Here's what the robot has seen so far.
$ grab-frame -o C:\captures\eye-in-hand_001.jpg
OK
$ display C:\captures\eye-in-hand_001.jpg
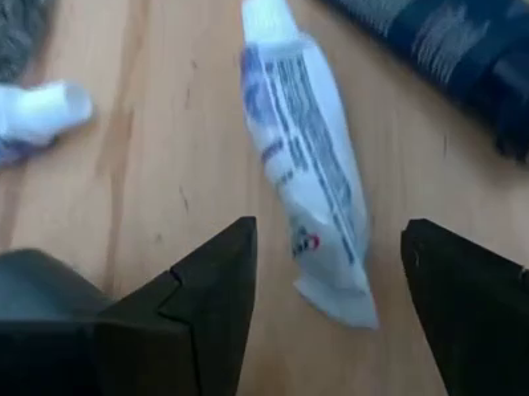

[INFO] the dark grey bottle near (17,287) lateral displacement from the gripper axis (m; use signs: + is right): -0.077
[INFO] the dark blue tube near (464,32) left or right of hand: right
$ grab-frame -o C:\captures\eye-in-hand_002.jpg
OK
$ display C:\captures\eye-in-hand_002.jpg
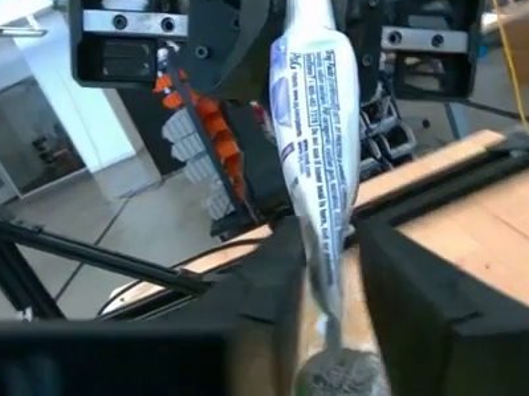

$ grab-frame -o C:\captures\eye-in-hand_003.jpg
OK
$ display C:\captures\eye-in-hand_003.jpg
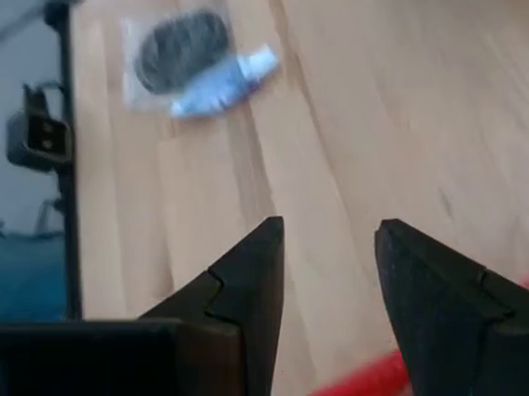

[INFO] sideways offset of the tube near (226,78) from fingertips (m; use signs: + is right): -0.057
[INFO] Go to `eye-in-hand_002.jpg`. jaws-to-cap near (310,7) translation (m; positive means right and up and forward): (-0.005, 0.054, 0.025)
